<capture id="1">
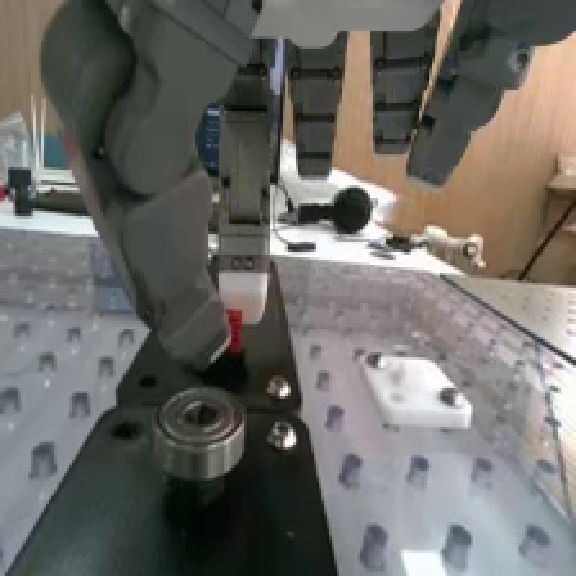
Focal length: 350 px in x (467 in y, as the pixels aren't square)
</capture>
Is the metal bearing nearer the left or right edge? Left.
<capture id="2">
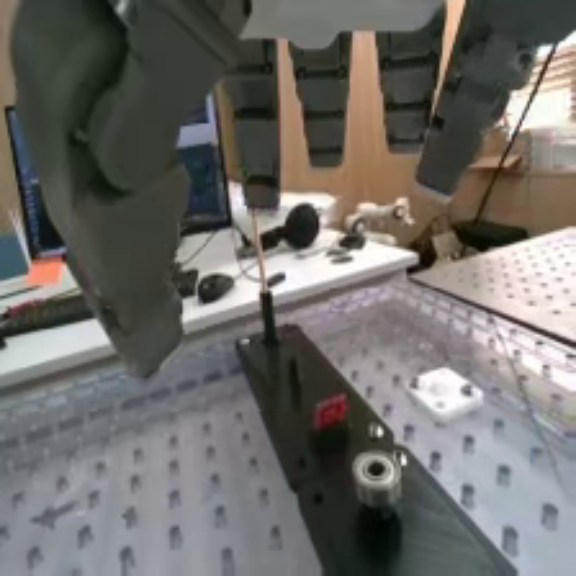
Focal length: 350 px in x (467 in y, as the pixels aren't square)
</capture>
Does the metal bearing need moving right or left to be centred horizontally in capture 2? Left.
